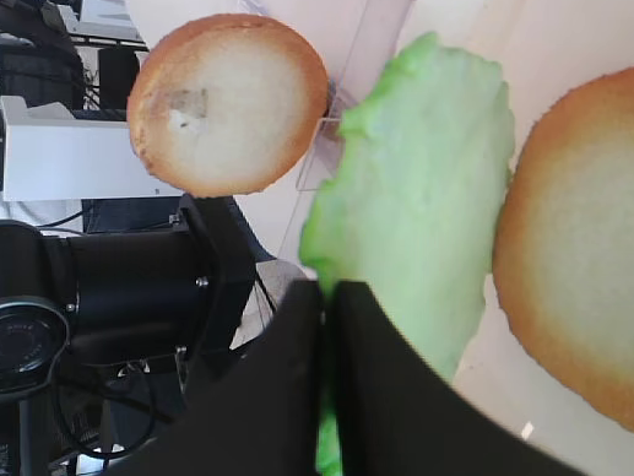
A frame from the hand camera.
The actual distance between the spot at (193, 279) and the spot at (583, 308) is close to 31.0 cm.
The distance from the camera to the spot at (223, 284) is 42.9 cm.
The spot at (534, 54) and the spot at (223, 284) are 28.3 cm apart.
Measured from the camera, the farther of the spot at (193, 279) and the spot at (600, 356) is the spot at (193, 279).
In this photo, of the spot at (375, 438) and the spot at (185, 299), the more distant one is the spot at (185, 299).
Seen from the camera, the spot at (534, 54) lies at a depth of 20.3 cm.
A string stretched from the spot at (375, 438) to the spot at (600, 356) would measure 13.1 cm.
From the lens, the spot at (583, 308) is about 17.7 cm away.
